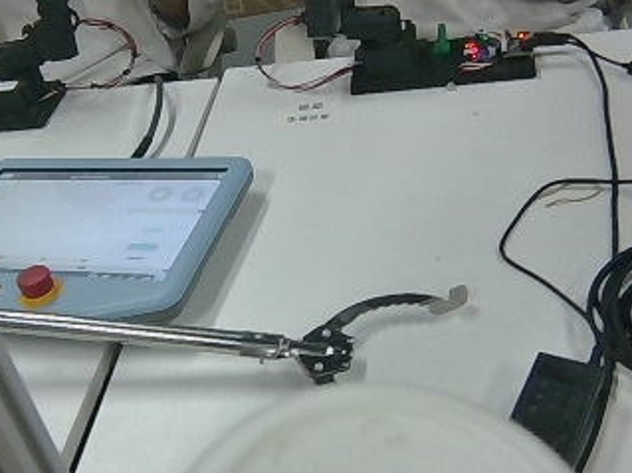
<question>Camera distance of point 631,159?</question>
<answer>Point 631,159 sits about 33.0 inches away.</answer>
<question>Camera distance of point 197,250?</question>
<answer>Point 197,250 sits about 30.6 inches away.</answer>
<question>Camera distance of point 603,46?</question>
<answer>Point 603,46 sits about 39.1 inches away.</answer>
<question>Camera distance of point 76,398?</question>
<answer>Point 76,398 sits about 28.1 inches away.</answer>
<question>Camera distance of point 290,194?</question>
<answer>Point 290,194 sits about 34.6 inches away.</answer>
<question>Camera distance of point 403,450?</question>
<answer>Point 403,450 sits about 5.1 inches away.</answer>
